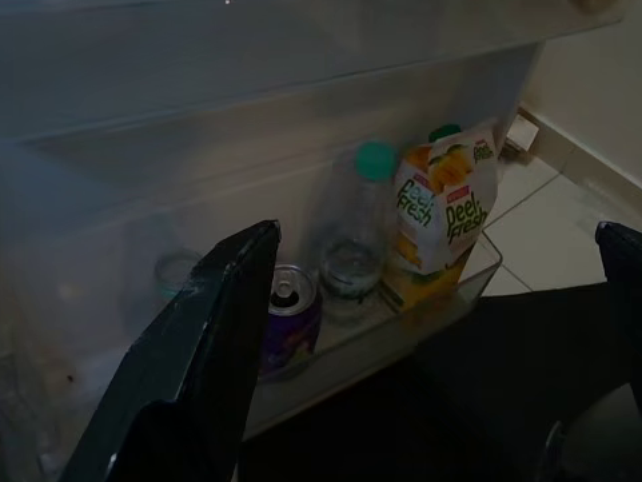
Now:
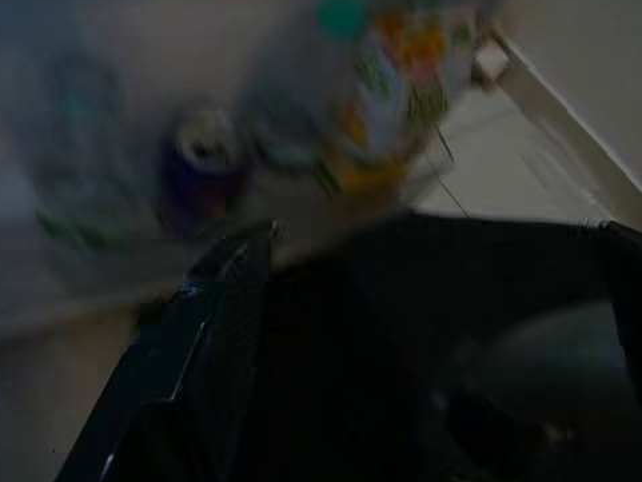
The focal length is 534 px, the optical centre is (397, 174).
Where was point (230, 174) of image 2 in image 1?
[305, 314]
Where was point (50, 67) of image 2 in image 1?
[152, 262]
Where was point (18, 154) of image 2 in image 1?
[132, 335]
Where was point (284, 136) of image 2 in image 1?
[346, 270]
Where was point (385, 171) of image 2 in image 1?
[441, 280]
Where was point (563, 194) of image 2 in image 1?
hidden
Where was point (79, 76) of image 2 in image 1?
[174, 264]
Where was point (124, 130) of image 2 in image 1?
hidden
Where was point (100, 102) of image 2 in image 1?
hidden
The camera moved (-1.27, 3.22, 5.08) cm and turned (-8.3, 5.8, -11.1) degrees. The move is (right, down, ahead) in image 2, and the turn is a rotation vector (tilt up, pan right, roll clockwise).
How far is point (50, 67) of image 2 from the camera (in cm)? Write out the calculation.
Same point in image 1: (152, 262)
Lens distortion: too large to triangulate
Depth ≈ 29.0 cm
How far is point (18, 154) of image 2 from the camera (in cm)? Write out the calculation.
Same point in image 1: (132, 335)
Lens distortion: too large to triangulate
Depth ≈ 32.2 cm
